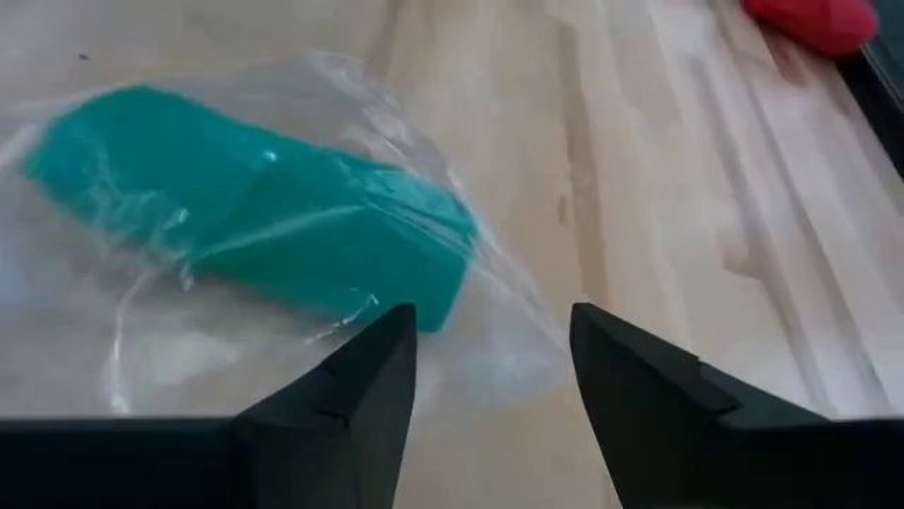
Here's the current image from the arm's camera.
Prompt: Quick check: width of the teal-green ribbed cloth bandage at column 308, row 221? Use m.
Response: About 0.04 m

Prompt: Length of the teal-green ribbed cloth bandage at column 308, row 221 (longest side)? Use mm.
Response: About 124 mm

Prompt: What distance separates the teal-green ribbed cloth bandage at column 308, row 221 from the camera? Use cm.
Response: About 13 cm

